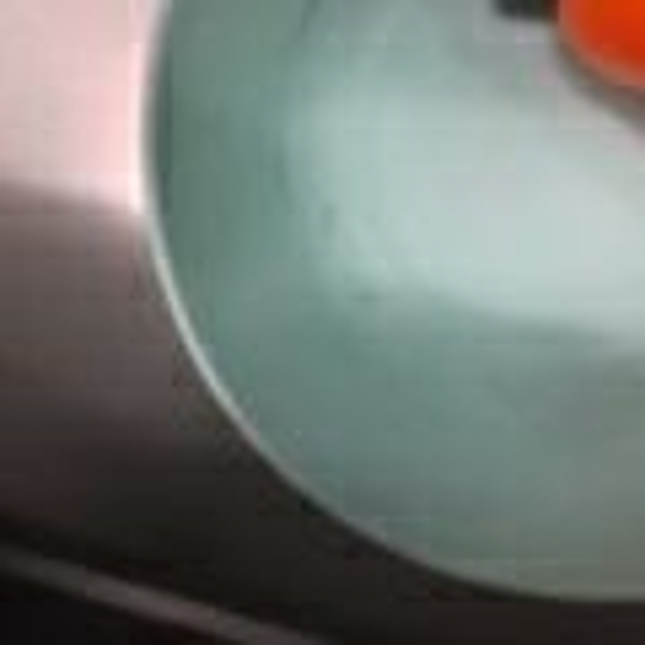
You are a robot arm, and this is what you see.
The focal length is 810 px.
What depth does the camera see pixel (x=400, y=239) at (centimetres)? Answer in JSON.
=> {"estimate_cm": 16.4}
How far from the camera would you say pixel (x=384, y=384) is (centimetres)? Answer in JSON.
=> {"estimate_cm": 15.5}
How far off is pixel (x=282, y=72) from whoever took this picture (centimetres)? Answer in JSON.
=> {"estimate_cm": 14.2}
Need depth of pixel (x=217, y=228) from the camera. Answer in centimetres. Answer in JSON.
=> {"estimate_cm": 13.6}
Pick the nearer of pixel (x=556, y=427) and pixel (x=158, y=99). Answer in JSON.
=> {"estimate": "pixel (x=158, y=99)"}
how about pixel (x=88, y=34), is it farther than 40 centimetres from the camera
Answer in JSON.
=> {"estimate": false}
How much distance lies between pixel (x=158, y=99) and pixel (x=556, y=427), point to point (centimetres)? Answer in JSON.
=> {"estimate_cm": 9.1}
